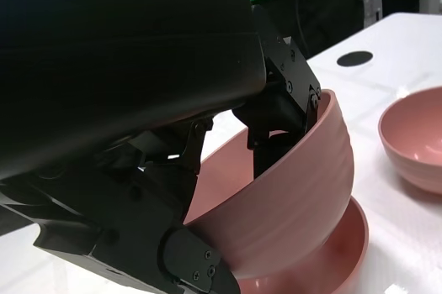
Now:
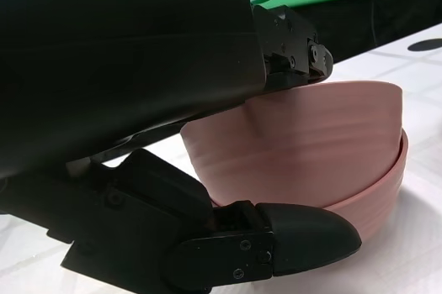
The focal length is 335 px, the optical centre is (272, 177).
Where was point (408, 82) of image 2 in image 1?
[343, 107]
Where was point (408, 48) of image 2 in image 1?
[338, 61]
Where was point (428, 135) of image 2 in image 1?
[367, 172]
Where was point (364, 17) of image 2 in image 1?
[289, 13]
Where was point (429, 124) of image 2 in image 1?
[367, 159]
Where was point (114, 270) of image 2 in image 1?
on the gripper
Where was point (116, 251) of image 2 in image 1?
on the gripper
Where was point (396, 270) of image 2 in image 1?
out of view
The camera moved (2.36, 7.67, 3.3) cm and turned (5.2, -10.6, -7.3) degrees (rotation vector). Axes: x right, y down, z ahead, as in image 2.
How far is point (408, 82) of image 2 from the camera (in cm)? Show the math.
Same point in image 1: (343, 107)
Lens distortion: small
With the camera's turn undone = (343, 107) rotated by (-5.2, 10.6, 7.3) degrees = (417, 149)
Disparity in y = 149 - 82 = 67 px
Pixels from centre = 149 - 177 = -28 px
Depth = (focal length * move down - pixels from centre * move ahead) / disparity = (335 * 7.67 - (-28) * 3.3) / 67 = (2569.45 - (-92.4)) / 67 = 2661.85 / 67 = 39.7 cm
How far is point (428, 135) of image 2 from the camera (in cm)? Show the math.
Same point in image 1: (367, 172)
Lens distortion: small
With the camera's turn undone = (367, 172) rotated by (-5.2, 10.6, 7.3) degrees = (437, 220)
Disparity in y = 220 - 135 = 85 px
Pixels from centre = 220 - 177 = 43 px
Depth = (focal length * move down - pixels from centre * move ahead) / disparity = (335 * 7.67 - 43 * 3.3) / 85 = (2569.45 - 141.9) / 85 = 2427.55 / 85 = 28.6 cm
